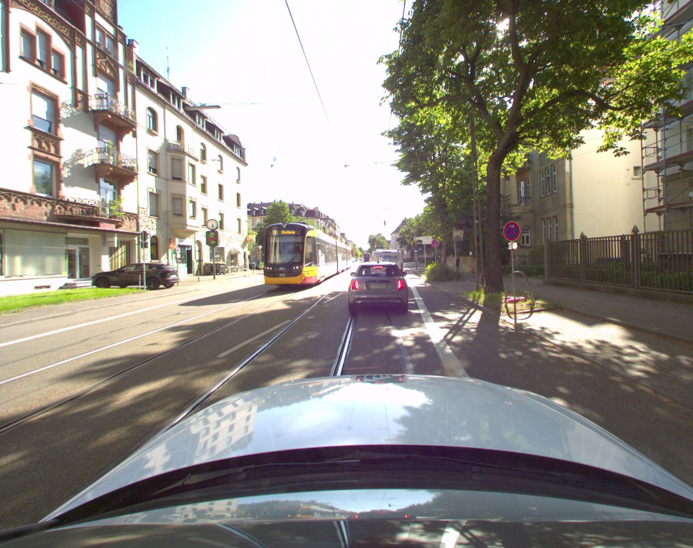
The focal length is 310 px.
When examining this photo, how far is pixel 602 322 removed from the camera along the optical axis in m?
6.45

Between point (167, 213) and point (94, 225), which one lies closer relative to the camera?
point (94, 225)

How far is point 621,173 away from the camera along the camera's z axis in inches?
793

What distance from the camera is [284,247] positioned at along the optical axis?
18130 mm

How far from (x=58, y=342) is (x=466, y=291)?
12972mm

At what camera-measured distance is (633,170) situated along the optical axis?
65.8ft

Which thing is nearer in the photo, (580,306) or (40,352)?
(40,352)

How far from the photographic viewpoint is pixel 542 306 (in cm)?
836

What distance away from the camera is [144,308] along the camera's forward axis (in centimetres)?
1183

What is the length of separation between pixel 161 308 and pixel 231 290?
19.9ft

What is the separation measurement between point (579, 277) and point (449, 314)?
25.5ft

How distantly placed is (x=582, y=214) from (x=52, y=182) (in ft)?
110

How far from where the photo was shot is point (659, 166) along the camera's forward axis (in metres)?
12.6

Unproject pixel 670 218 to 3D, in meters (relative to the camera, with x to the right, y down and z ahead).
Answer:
(15.46, -2.58, 13.10)

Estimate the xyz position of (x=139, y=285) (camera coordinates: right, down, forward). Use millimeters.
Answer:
(-11017, 561, 17959)

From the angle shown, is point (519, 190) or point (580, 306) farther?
point (519, 190)

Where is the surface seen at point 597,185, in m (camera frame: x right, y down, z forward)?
(18.23, -6.32, 20.32)

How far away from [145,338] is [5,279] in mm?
15408

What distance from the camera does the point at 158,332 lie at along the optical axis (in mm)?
7541

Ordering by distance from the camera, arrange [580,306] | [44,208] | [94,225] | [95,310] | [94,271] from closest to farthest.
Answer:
[580,306] → [95,310] → [44,208] → [94,225] → [94,271]

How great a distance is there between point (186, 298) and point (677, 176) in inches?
913

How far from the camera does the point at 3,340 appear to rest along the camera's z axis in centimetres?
770

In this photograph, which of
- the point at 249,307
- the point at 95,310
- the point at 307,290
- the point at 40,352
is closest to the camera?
the point at 40,352
